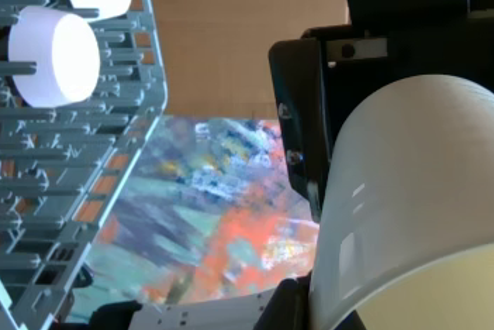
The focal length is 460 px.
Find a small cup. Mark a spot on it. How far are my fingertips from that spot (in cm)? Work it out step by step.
Where the fingertips would meet: pixel (305, 300), depth ≈ 9.5 cm
Small cup: pixel (52, 43), depth ≈ 47.0 cm
Forward = object depth - fingertip depth = 47.0 - 9.5 = 37.5 cm
Right of the fingertips ≈ -26.4 cm
Down from the fingertips ≈ -13.1 cm
Distance = sqrt(forward^2 + right^2 + down^2) = sqrt(37.5^2 + (-26.4)^2 + (-13.1)^2) = 47.7 cm
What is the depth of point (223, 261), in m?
1.236
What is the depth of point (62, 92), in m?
0.486
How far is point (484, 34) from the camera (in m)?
0.179
